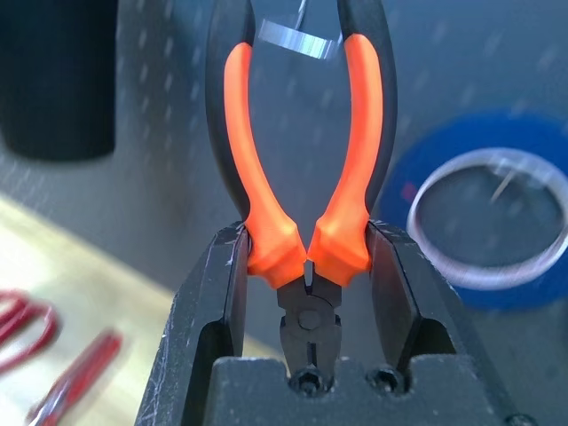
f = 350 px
which farther the spot at column 79, row 193 or the spot at column 106, row 82 ... spot at column 79, row 193
less depth (the spot at column 523, row 393 vs the pliers at column 365, row 129) ... pliers at column 365, row 129
depth of the spot at column 326, row 268 (inches) ... 4.6
the spot at column 523, row 393 to the pliers at column 365, row 129 dist (inches) ... 9.9
Euclidean the spot at column 106, row 82–the spot at column 313, row 260 (inches) ... 6.7
